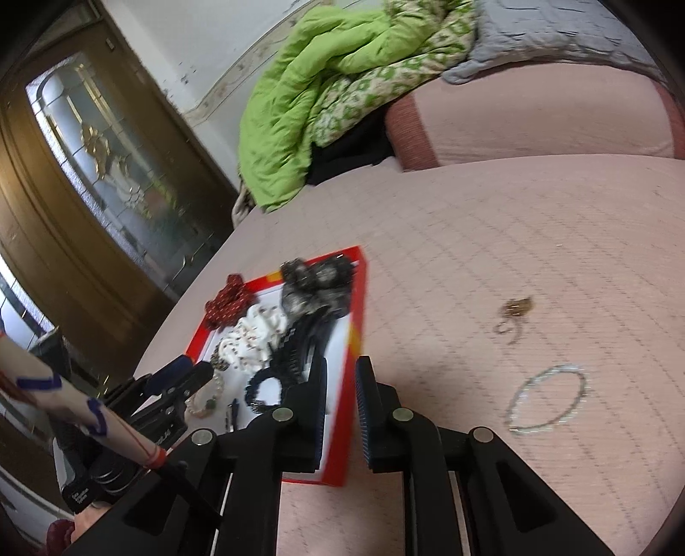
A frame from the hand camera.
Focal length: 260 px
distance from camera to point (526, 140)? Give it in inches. 13.3in
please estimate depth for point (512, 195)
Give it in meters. 0.287m
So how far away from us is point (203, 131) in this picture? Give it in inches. 36.9in
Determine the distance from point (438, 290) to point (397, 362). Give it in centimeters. 8.5cm
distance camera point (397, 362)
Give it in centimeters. 21.8cm
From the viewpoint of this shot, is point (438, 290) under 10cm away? No
